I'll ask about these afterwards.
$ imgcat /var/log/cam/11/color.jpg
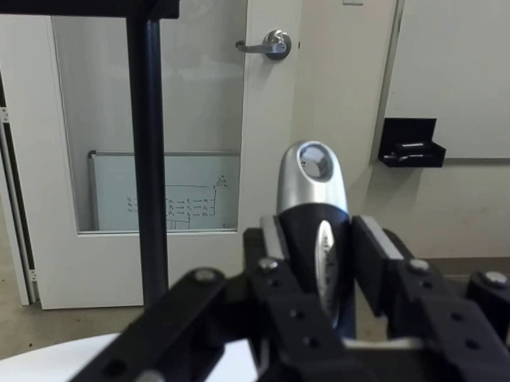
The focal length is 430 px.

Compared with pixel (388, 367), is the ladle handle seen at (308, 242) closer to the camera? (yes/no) No
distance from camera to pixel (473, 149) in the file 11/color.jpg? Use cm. Roughly 184 cm.
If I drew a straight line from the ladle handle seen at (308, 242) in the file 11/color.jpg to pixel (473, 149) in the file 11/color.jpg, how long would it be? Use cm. Straight line: 192 cm.
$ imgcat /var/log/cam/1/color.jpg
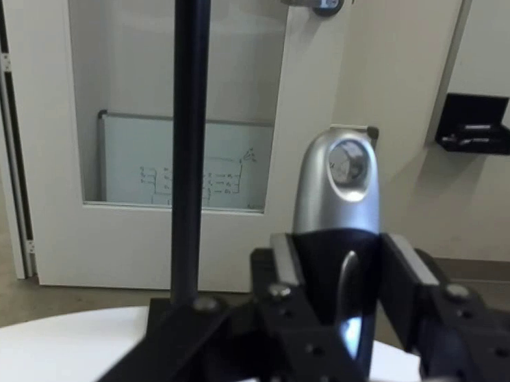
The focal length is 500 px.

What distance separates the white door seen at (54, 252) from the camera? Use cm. About 177 cm.
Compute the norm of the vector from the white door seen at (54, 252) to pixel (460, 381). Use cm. It comes to 185 cm.
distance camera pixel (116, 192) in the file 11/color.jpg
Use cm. Maybe 170 cm.
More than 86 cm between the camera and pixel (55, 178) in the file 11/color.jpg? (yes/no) Yes
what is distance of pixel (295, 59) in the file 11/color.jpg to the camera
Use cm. Pixel (295, 59) in the file 11/color.jpg sits about 145 cm away.
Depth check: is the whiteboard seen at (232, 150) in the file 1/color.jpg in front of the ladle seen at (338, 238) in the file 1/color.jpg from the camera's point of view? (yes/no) No
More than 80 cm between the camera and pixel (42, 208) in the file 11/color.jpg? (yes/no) Yes
